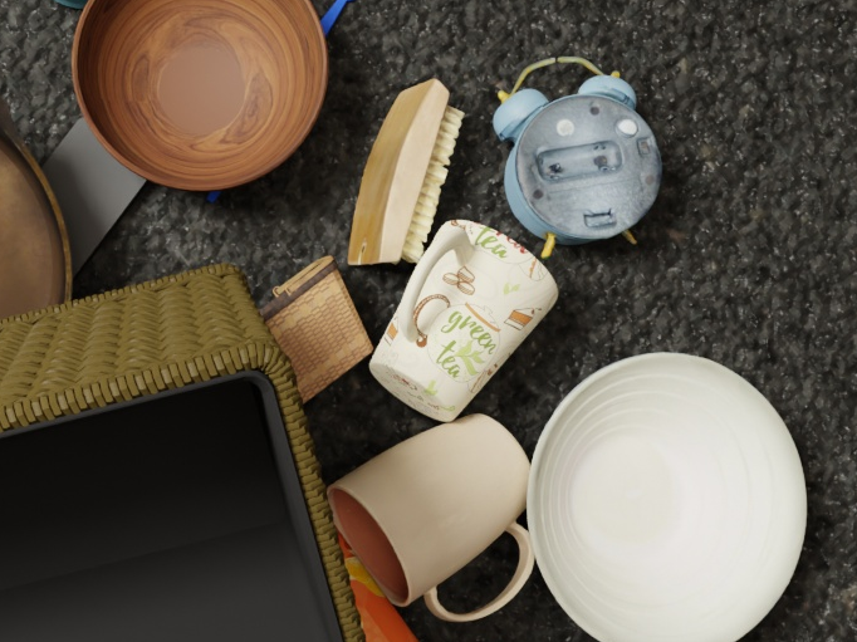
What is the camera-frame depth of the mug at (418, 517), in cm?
67.3
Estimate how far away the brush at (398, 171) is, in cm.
70.7
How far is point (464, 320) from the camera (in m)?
0.621
